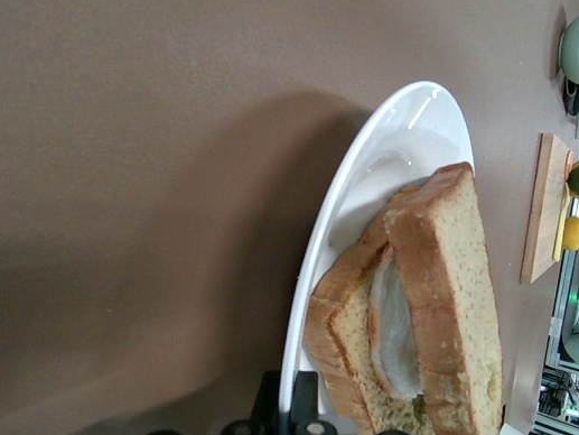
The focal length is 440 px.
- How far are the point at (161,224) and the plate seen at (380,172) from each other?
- 4.7 inches
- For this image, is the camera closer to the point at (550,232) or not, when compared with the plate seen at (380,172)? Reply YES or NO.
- NO
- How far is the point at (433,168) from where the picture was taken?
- 9.4 inches
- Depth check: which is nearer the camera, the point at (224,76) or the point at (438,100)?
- the point at (224,76)
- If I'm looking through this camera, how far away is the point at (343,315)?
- 6.5 inches
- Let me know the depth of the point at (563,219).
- 34.3 inches
